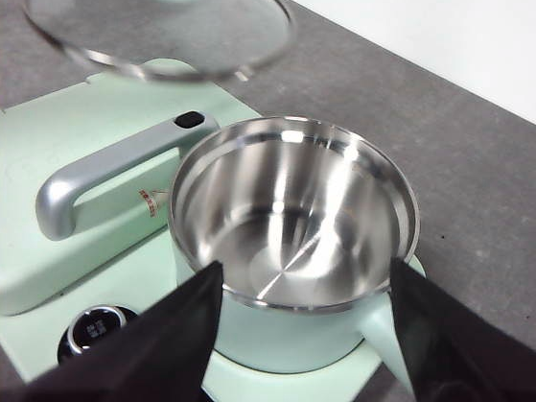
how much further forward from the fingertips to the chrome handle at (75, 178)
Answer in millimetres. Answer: Around 152 mm forward.
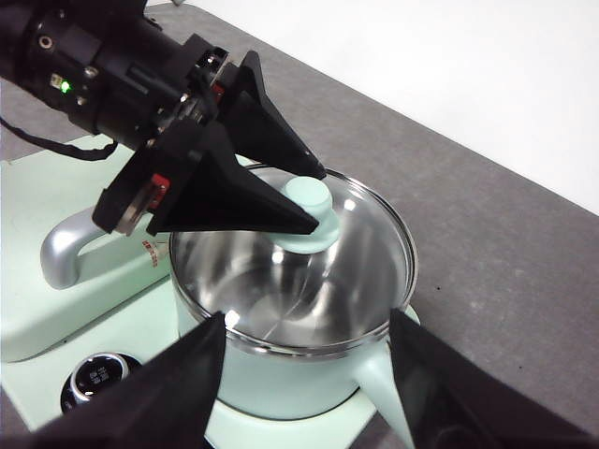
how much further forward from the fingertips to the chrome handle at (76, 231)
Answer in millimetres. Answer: Around 151 mm forward.
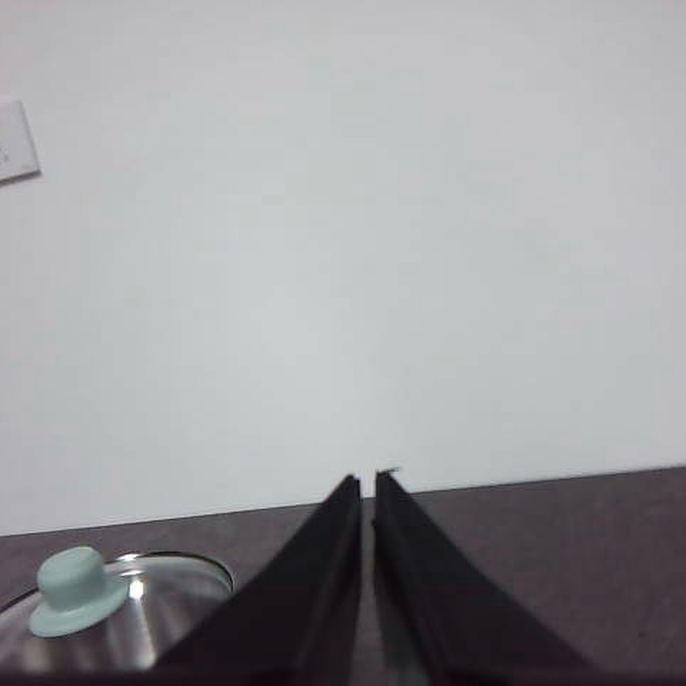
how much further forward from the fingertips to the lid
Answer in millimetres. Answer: Around 144 mm forward.
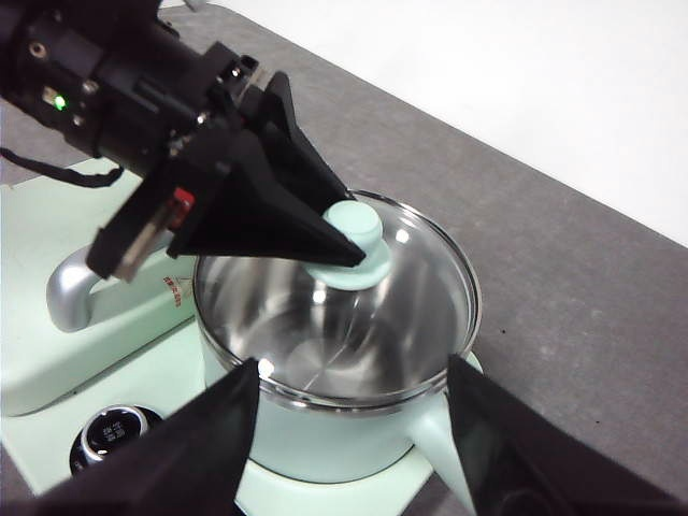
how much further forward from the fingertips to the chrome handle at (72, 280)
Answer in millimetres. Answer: Around 144 mm forward.
